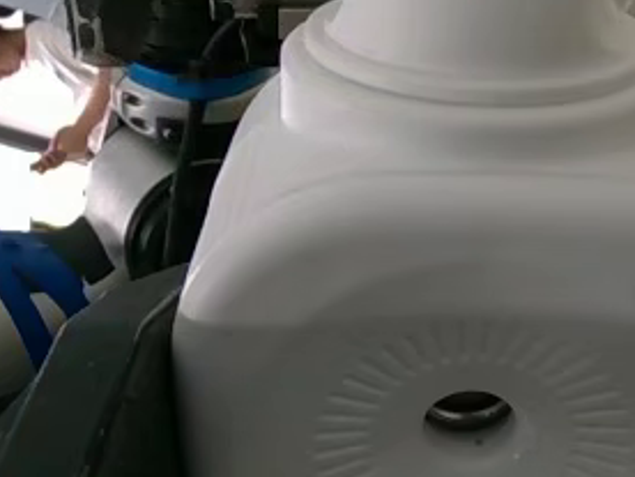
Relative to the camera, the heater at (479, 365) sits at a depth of 8.0 centimeters.
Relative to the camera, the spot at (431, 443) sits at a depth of 8.6 centimeters.
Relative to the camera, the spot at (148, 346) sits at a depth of 7.9 centimeters.
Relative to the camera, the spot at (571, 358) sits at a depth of 7.8 centimeters.
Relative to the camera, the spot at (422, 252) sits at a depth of 7.3 centimeters.
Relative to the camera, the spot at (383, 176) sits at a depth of 7.3 centimeters.
